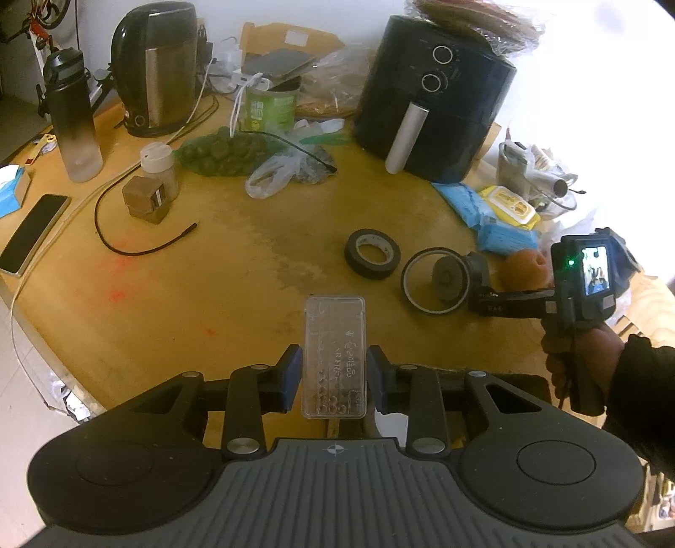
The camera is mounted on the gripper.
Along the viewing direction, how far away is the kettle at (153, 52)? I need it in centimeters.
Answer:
36 centimeters
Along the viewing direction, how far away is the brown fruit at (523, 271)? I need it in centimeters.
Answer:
41 centimeters
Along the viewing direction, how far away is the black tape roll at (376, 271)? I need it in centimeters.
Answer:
39 centimeters
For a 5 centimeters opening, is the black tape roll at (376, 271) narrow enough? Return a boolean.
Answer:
false
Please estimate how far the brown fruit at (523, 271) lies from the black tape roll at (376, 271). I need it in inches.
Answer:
9 inches
